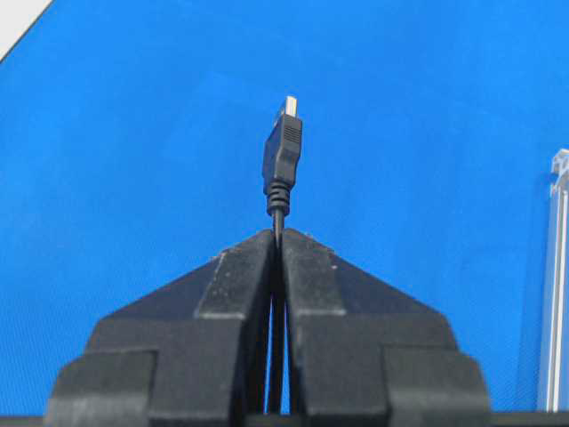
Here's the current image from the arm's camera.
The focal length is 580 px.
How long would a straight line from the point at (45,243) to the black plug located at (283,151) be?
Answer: approximately 6.6 inches
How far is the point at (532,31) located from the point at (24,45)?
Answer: approximately 12.8 inches
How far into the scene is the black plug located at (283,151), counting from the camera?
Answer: approximately 6.0 inches
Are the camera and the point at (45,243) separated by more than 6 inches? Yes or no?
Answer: yes
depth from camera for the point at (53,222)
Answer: approximately 11.0 inches
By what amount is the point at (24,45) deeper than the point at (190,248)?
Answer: approximately 2.1 inches
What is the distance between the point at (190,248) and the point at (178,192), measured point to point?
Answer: approximately 1.3 inches
